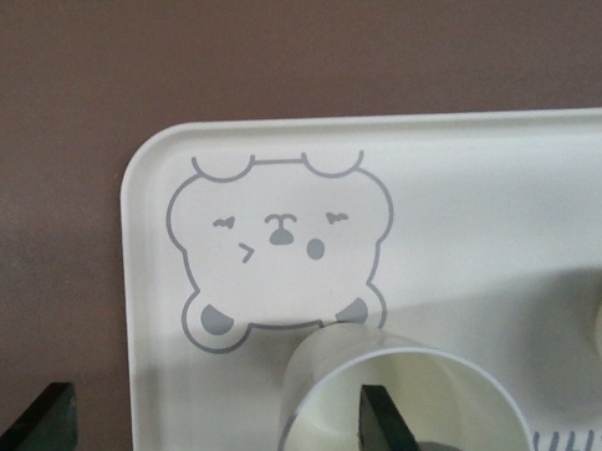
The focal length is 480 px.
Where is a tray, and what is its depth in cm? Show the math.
Position in the image: (476, 235)
Edge pixels: (127, 314), (595, 314)
Span in the image = 595 − 127 = 468 px
Actual span ≈ 21.6 cm
Depth = focal length × actual span / span in the image = 480 × 21.6 / 468 = 22.2 cm
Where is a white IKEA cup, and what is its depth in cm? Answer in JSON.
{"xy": [449, 400], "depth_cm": 19.5}
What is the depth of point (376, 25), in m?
0.223
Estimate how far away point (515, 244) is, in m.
0.222
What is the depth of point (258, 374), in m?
0.222
